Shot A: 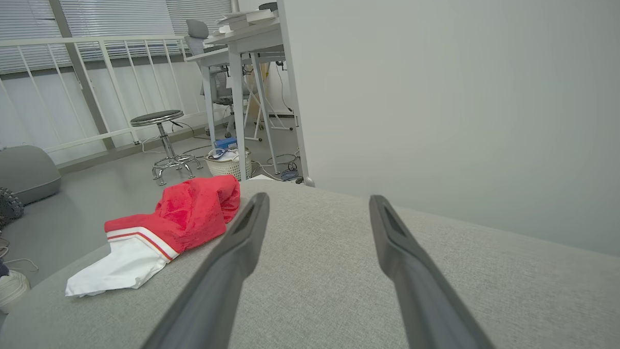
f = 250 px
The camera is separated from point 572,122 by 0.40 metres.
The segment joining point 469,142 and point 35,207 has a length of 2.56 metres.
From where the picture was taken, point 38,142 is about 2.04 metres away.
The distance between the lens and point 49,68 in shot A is 2.01 metres.
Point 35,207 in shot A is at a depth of 1.68 metres.
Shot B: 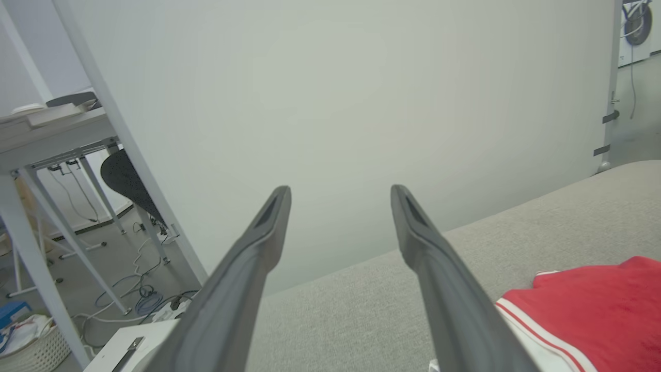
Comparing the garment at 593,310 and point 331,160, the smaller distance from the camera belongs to the garment at 593,310.
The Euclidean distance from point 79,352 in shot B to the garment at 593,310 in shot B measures 1.30 metres.
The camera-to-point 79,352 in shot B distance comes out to 0.78 metres.
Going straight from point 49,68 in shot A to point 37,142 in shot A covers 0.63 metres.
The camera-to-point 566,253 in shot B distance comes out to 0.32 metres.
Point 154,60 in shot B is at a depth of 0.48 metres.
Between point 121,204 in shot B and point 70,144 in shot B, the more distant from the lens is point 121,204 in shot B.
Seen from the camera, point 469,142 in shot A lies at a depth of 0.52 metres.
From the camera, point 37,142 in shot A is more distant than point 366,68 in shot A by 1.44 metres.
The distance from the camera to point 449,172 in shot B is 0.65 metres.
